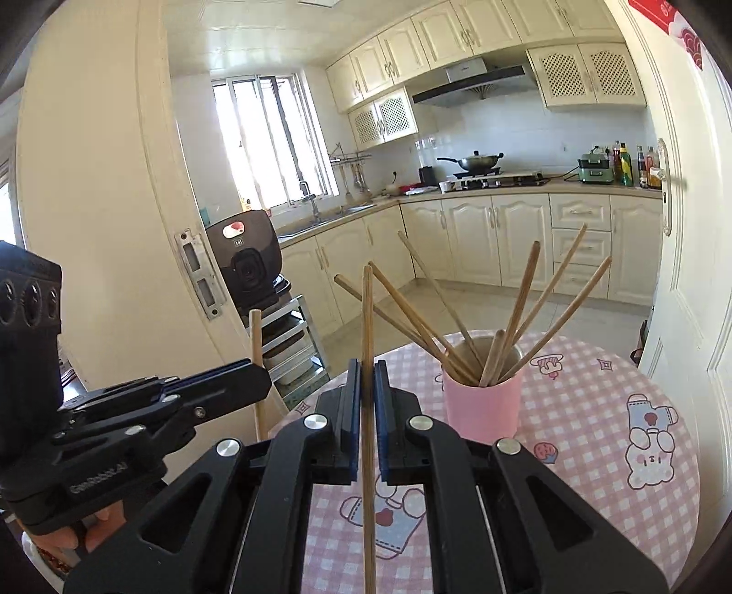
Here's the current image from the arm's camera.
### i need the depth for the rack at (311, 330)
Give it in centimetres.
103

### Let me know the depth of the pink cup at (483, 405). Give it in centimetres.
22

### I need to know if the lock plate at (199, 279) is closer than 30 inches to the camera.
Yes

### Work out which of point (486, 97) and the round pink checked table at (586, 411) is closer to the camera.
round pink checked table at (586, 411)

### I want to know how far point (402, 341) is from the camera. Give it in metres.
1.75

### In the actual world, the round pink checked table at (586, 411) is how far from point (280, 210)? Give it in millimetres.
2329

